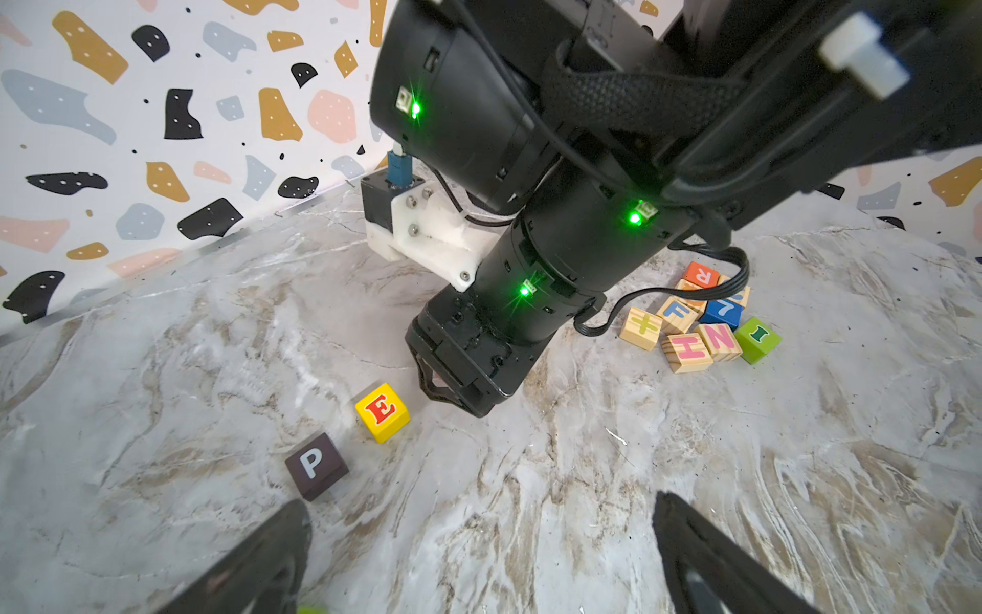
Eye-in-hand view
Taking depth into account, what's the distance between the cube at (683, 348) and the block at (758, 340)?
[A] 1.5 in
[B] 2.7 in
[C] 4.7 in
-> B
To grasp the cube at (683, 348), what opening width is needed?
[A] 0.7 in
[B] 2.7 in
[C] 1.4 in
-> C
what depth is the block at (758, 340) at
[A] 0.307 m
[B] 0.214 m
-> A
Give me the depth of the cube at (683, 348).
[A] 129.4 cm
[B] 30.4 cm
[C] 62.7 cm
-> B
